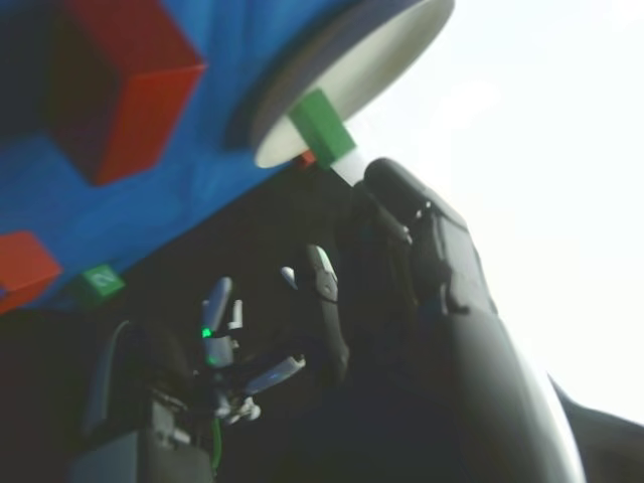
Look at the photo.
**Question:** camera to the spot at x=414, y=37 distance pls
[centimetres] Tell me briefly.
**Answer:** The spot at x=414, y=37 sits about 29.7cm away.

**Question:** What depth does the camera see the spot at x=384, y=68 at, in centimetres? Tell me briefly.
**Answer:** Looks like 33.4cm.

**Question:** Q: distance between the spot at x=384, y=68 and the spot at x=414, y=37, in centimetres? Tell me briefly.
**Answer:** Close to 4.3cm.

